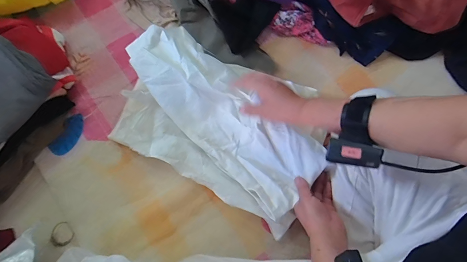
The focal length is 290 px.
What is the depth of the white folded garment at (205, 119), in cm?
54.0
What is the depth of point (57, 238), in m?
0.546
